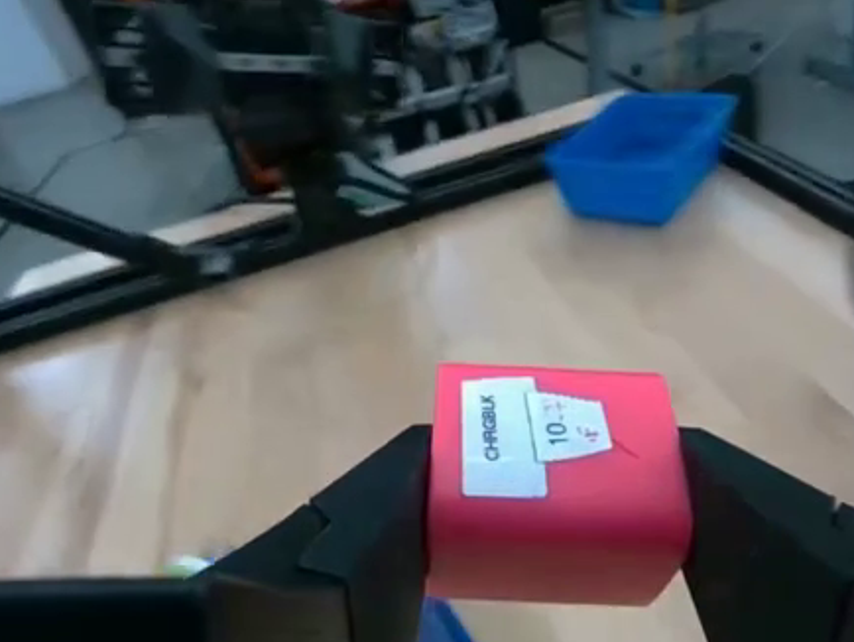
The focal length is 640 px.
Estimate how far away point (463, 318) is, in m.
0.474
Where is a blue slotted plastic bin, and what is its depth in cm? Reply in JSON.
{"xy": [664, 136], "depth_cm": 60.0}
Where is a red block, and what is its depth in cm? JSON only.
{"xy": [567, 532], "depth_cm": 8.9}
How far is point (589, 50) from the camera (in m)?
2.448
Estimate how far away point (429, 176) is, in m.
0.642
